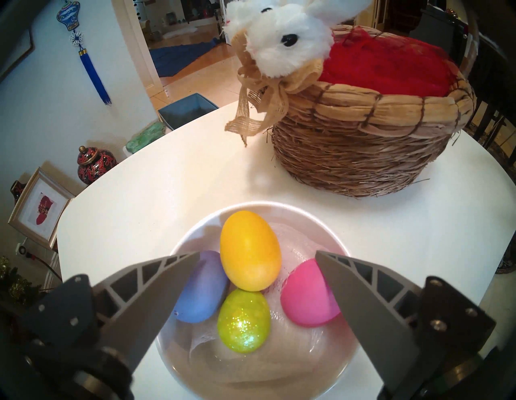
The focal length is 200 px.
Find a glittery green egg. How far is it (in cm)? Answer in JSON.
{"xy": [244, 316], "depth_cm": 11.3}
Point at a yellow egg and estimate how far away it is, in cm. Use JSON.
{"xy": [250, 246], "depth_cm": 12.1}
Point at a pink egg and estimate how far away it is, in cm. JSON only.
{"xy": [309, 303], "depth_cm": 11.6}
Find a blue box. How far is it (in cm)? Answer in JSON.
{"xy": [185, 110], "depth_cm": 139.9}
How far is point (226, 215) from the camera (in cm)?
15.5
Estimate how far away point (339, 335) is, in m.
0.110
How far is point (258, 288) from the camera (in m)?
0.123
